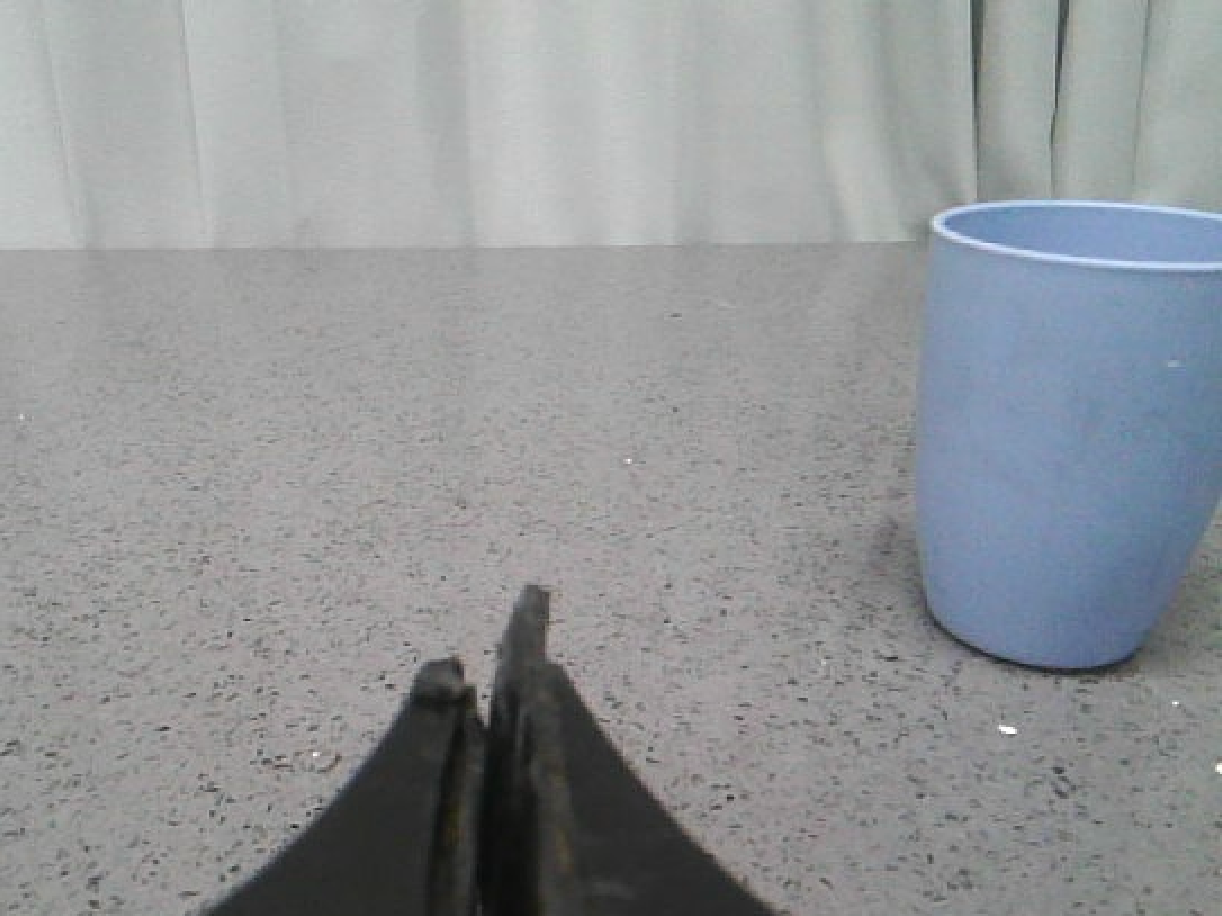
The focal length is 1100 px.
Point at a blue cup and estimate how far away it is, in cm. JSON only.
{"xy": [1070, 394], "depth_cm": 24.2}
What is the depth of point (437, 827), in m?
0.083
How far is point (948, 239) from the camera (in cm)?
25.6
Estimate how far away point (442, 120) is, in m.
0.736
